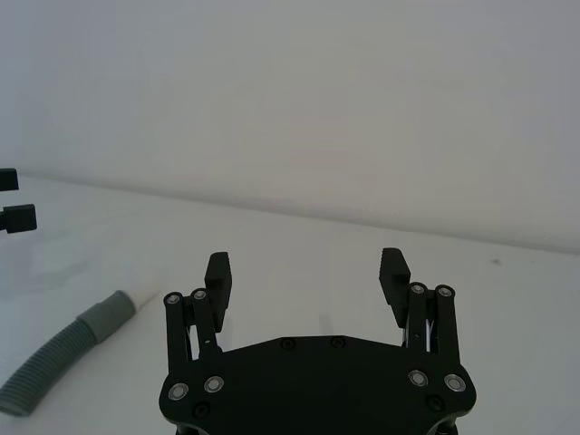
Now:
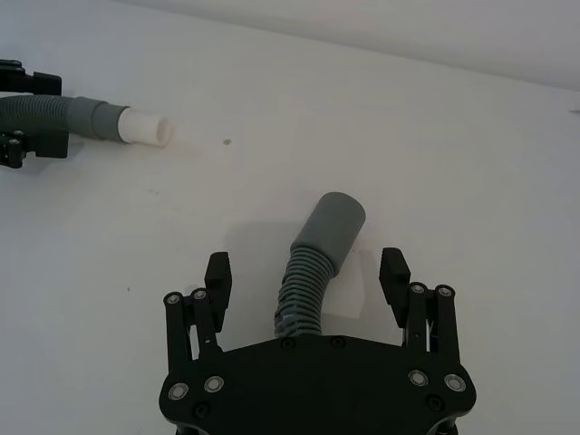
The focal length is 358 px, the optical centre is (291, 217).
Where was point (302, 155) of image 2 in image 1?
[282, 321]
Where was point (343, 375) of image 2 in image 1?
on the gripper
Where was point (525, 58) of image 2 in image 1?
[445, 223]
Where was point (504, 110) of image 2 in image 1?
[437, 266]
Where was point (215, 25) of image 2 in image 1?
[203, 208]
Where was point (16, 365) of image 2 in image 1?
out of view
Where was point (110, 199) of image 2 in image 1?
[121, 377]
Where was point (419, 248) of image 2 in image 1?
hidden
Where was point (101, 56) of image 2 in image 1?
[110, 242]
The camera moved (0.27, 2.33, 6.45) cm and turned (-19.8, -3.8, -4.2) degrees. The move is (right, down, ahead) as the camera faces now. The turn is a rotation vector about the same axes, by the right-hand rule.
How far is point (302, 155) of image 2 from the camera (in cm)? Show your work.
In image 1: (282, 321)
Lens distortion: small
Corrected for the turn = (282, 321) rotated by (19.8, 3.8, 4.2) degrees = (303, 195)
Disparity in y = 195 − 155 = 40 px
Pixels from centre = 195 − 217 = -22 px
Depth = (focal length × move down − pixels from centre × move ahead) / disparity = (358 × 2.33 − (-22) × 6.45) / 40 = (834.14 − (-141.9)) / 40 = 976.04 / 40 = 24.4 cm
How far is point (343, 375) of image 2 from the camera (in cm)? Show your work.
In image 1: it moves with the camera, so can't triangulate
Depth by eye ≈ 10.6 cm
